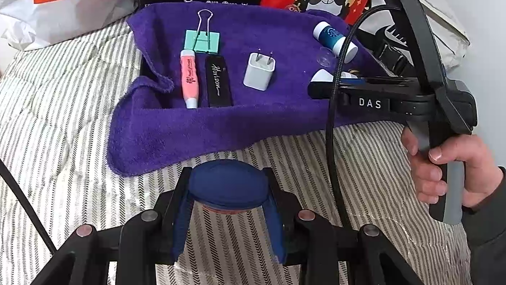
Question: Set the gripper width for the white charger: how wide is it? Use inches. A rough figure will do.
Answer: Around 1 inch.

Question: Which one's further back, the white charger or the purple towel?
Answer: The white charger.

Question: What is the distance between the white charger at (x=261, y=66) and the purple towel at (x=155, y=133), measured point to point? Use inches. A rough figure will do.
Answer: Around 5 inches.

